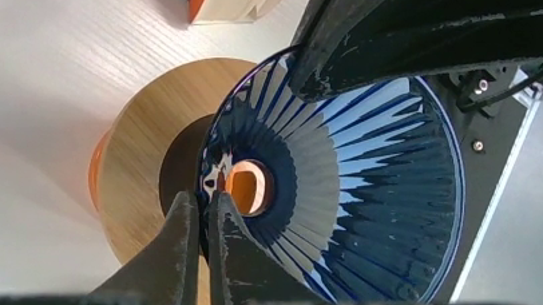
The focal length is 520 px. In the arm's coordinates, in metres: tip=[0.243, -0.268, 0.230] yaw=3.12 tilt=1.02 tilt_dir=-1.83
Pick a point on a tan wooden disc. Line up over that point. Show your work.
Tan wooden disc: pixel (189, 94)
Where the gripper would land: (140, 199)
Error right in the picture ≈ 0.022 m
Error up in the picture ≈ 0.047 m
Picture right, in the arm's axes = (cos(yaw), sin(yaw)) = (cos(3.12), sin(3.12)) = (-1.000, 0.022)
Picture up, in the arm's axes = (-sin(yaw), cos(yaw)) = (-0.022, -1.000)
Move = error right × picture right + error up × picture up = 0.022 × (-1.000, 0.022) + 0.047 × (-0.022, -1.000) = (-0.023, -0.047) m
Target = tip + move = (0.243, -0.268) + (-0.023, -0.047) = (0.220, -0.315) m
Distance to move = √((-0.023)² + (-0.047)²) = 0.052 m
Lined up already (within 0.02 m)? 0.052 ≥ 0.02, so no
